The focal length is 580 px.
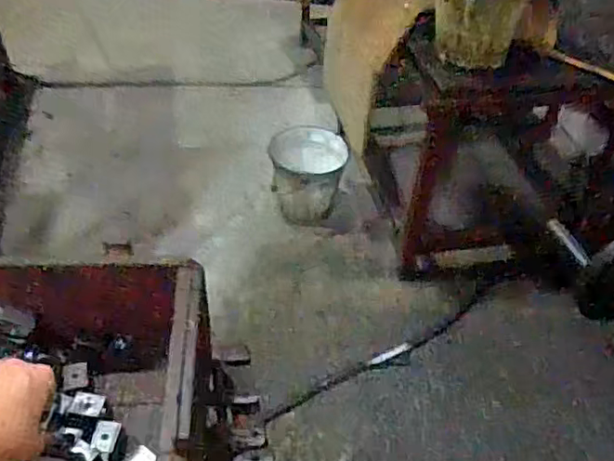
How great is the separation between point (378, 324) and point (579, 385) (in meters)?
0.530

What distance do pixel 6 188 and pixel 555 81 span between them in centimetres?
178.6

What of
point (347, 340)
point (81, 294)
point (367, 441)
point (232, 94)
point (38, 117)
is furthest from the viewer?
point (232, 94)

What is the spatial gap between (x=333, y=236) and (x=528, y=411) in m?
0.759

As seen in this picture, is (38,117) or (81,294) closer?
(81,294)

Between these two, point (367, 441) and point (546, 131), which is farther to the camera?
point (546, 131)

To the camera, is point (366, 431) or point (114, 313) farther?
point (366, 431)

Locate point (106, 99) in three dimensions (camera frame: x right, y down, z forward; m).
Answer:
(-0.839, -0.546, 2.456)

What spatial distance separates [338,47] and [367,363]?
93.7 centimetres

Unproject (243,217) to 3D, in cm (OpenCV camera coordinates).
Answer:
(-21.2, -4.2, 196.6)

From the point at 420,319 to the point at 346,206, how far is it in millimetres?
440

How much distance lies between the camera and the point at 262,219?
1.959 m

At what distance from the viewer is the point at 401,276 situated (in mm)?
1773

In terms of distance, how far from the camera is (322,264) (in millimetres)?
1775

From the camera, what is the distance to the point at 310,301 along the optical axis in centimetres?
168.1

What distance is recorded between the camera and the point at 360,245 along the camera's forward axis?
184.6 cm

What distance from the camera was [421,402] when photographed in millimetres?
1431

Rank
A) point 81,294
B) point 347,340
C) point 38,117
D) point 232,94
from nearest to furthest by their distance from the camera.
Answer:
point 81,294, point 347,340, point 38,117, point 232,94

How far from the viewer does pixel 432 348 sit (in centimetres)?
151.6

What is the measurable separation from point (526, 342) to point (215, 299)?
87.6 cm

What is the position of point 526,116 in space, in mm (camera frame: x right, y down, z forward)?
(630, -327, 1663)

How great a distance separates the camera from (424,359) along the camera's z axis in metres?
1.500

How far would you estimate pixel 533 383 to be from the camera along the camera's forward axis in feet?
4.756
